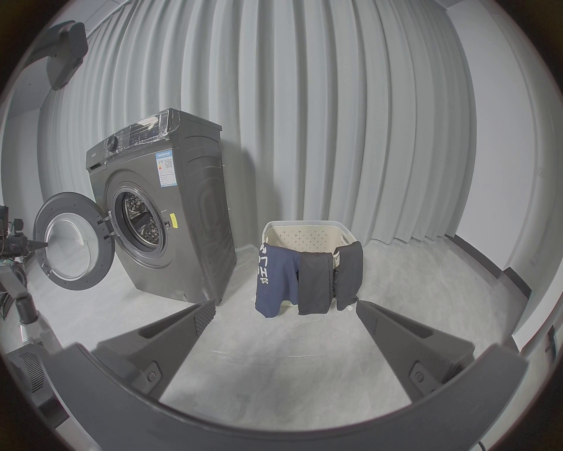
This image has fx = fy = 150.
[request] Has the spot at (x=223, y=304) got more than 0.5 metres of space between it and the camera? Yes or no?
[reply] yes
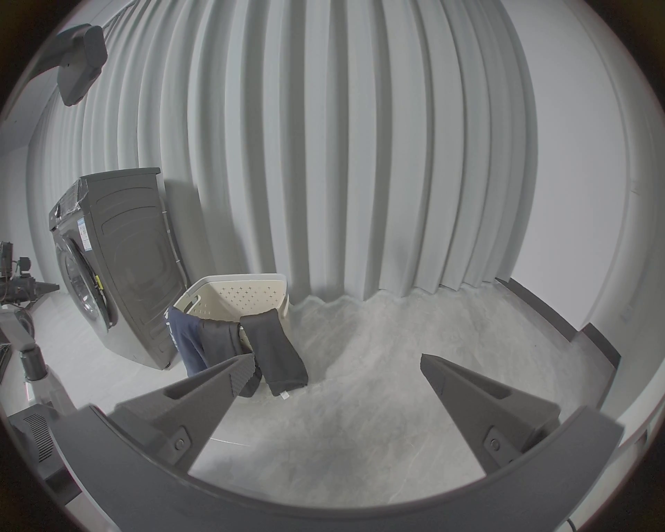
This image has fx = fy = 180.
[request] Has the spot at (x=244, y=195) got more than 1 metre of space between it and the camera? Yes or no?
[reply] no
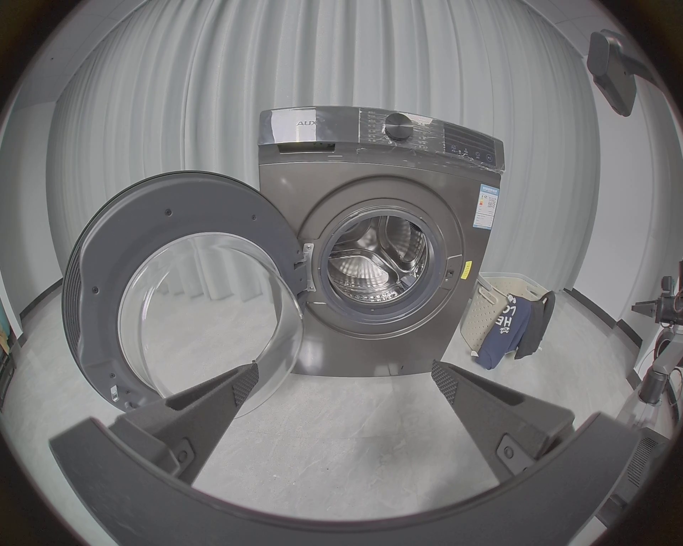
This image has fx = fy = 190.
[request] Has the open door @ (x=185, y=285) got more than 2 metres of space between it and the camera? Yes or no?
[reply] no
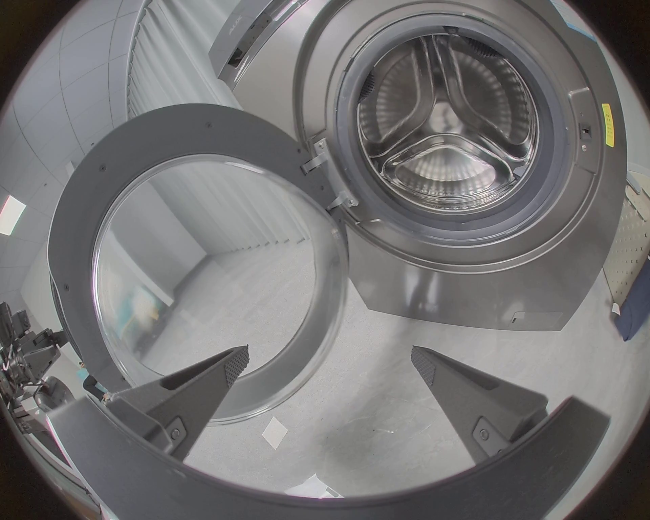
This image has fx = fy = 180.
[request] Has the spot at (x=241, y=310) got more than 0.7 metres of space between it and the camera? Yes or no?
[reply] yes
